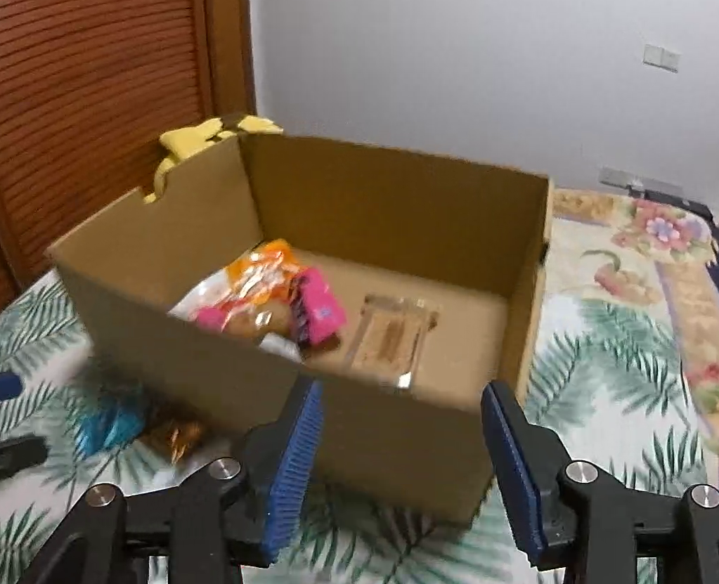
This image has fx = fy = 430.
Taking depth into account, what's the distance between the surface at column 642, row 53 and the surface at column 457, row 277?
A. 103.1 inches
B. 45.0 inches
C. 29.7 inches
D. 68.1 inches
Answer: D.
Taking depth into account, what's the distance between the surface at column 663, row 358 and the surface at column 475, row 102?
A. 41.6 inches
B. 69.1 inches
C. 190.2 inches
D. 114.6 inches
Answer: B.
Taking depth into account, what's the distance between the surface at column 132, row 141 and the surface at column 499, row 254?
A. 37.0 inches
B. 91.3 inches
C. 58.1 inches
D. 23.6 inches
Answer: A.
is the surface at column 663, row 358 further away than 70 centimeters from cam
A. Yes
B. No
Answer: B.
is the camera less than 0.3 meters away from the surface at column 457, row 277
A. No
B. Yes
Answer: A.
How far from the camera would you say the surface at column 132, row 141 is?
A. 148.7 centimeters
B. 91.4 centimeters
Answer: B.
